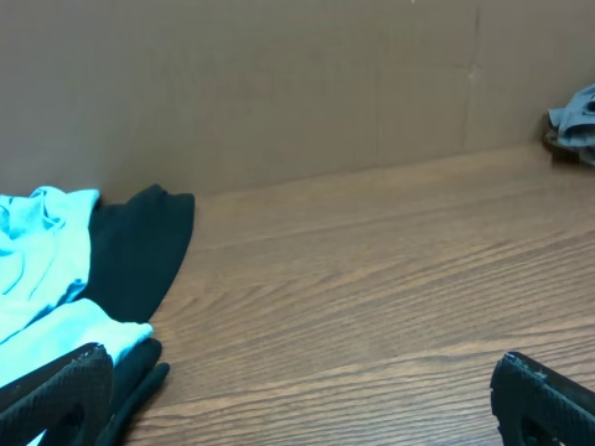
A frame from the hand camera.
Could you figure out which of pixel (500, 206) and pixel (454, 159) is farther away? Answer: pixel (454, 159)
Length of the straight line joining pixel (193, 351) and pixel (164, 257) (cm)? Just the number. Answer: 15.0
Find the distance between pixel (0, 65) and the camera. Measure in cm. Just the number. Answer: 48.4
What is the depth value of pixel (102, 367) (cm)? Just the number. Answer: 9.2
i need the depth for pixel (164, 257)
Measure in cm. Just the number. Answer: 45.4
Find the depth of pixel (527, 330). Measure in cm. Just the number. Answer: 31.7
